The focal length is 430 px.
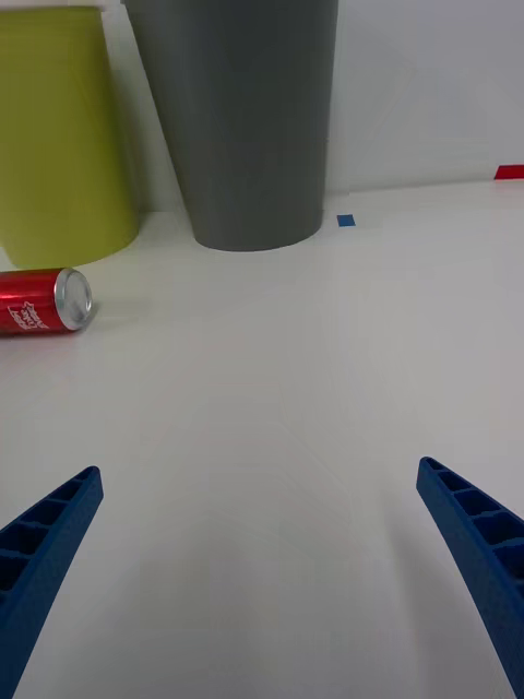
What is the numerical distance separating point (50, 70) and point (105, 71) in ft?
0.234

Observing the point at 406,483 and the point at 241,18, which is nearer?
the point at 406,483

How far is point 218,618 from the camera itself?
0.567ft

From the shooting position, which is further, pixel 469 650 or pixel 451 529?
pixel 469 650

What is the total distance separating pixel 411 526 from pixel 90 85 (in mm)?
460

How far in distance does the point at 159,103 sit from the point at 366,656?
0.449m

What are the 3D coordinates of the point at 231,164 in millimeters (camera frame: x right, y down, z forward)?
(-27, -178, 407)

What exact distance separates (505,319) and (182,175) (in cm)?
33.3

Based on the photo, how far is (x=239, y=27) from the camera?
13.14 inches

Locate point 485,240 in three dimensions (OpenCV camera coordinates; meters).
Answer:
(0.230, -0.112, 0.435)

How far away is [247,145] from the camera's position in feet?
1.297

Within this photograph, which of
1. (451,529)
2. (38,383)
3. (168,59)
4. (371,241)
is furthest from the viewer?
(371,241)

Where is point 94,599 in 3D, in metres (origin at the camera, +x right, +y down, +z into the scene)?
(-0.072, 0.108, 0.184)

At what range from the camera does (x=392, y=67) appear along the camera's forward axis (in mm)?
509

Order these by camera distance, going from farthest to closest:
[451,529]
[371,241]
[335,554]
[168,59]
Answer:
[371,241], [168,59], [335,554], [451,529]

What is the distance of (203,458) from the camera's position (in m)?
0.241

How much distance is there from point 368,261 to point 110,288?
10.07 inches

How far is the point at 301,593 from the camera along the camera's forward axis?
17.8cm

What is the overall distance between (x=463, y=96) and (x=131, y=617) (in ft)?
2.080

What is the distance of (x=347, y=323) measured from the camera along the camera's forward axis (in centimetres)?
33.7

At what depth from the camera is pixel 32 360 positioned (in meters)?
0.335

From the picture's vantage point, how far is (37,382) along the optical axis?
312 millimetres

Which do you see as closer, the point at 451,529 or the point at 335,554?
the point at 451,529
